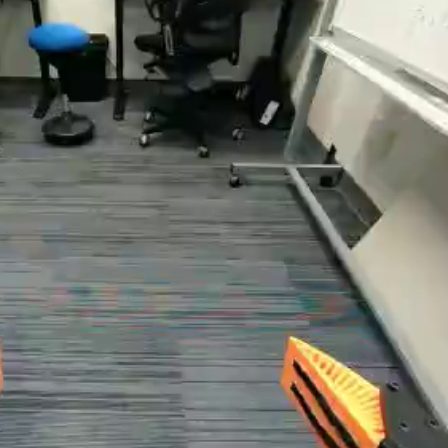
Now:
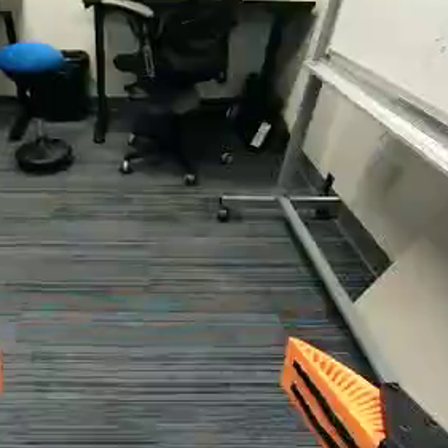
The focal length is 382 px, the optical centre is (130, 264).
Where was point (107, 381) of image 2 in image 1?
[135, 310]
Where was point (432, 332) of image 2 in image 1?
[415, 263]
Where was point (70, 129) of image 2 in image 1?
[91, 108]
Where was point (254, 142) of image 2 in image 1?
[263, 120]
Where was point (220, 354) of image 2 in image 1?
[232, 291]
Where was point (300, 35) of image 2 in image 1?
[307, 20]
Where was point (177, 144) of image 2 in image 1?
[191, 121]
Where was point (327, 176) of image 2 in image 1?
[330, 147]
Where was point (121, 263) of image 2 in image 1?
[143, 220]
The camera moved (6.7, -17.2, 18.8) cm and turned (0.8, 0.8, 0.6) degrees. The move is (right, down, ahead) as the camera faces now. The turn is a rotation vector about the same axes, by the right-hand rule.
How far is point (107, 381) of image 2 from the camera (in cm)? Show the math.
Same point in image 1: (135, 310)
Lens distortion: small
Corrected for the turn = (135, 310) rotated by (-0.8, -0.8, -0.6) degrees = (130, 315)
Shift in y = 315 - 381 = -66 px
Pixels from centre = 315 - 264 = 51 px
Depth = (focal length * move down - pixels from centre * move ahead) / shift = (382 * (-17.2) - 51 * 18.8) / (-66) = (-6570.4 - 958.8) / (-66) = -7529.2 / (-66) = 114.1 cm
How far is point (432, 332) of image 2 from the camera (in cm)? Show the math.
Same point in image 1: (415, 263)
Lens distortion: small
Corrected for the turn = (415, 263) rotated by (-0.8, -0.8, -0.6) degrees = (407, 265)
Shift in y = 265 - 332 = -67 px
Pixels from centre = 265 - 264 = 1 px
Depth = (focal length * move down - pixels from centre * move ahead) / shift = (382 * (-17.2) - 1 * 18.8) / (-67) = (-6570.4 - 18.8) / (-67) = -6589.2 / (-67) = 98.3 cm
